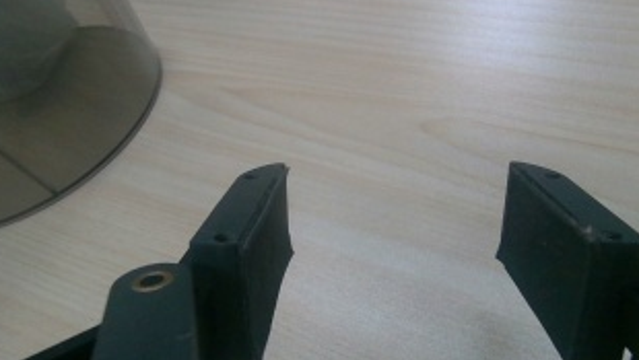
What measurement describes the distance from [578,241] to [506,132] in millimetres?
108

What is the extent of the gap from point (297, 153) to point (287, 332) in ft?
0.240

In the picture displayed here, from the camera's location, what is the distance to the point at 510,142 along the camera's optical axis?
168 millimetres

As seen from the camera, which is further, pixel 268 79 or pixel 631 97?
pixel 268 79

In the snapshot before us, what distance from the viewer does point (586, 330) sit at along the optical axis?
0.235 feet

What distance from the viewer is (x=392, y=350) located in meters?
0.135

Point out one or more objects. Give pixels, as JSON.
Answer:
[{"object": "bin", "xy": [13, 91]}]

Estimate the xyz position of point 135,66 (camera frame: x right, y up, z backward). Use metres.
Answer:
(-0.086, 0.053, -0.214)

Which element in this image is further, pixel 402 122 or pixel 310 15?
pixel 310 15

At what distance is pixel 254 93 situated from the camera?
8.45 inches

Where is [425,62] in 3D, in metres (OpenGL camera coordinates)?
(0.049, 0.054, -0.202)

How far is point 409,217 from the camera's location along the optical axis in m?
0.160

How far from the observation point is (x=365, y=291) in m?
0.148

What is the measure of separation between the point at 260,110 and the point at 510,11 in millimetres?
131

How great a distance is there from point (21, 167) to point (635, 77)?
0.253 metres

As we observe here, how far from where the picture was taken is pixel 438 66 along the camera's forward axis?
199 millimetres

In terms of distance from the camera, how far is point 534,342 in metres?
0.127

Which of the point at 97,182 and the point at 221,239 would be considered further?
the point at 97,182
